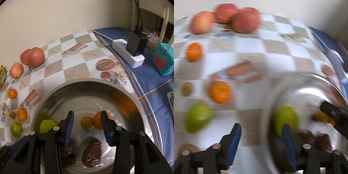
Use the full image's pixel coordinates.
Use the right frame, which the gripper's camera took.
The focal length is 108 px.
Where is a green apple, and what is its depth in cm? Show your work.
Pixel: (285, 118)
Edge pixels: (272, 124), (298, 116)
Apparent size = sqrt((298 - 272)^2 + (124 - 116)^2) = 27 px
Actual size: about 4.1 cm
Depth = focal length * actual size / apparent size = 108 * 4.1 / 27 = 16.4 cm
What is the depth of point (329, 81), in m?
0.212
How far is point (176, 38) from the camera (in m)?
0.207
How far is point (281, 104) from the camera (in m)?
0.190
